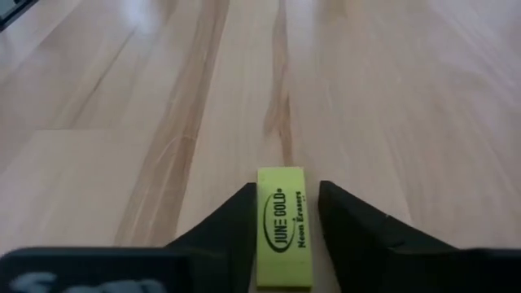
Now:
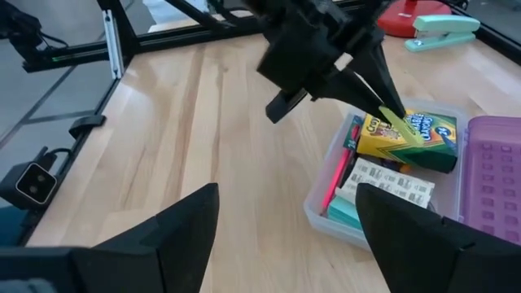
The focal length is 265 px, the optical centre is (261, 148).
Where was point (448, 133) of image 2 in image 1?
out of view
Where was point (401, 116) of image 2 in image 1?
out of view
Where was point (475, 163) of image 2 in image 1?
out of view
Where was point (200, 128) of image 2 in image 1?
out of view
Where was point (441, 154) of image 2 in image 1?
out of view
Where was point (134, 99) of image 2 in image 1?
out of view
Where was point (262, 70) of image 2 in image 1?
moved
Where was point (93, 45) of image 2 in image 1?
out of view
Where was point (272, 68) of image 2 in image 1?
moved
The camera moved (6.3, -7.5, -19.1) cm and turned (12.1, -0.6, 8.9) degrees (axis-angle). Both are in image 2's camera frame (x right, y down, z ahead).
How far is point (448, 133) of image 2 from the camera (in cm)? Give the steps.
In image 1: out of view, so can't triangulate
Depth ≈ 28.7 cm
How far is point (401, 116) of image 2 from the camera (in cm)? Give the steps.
In image 1: out of view, so can't triangulate
Depth ≈ 23.5 cm
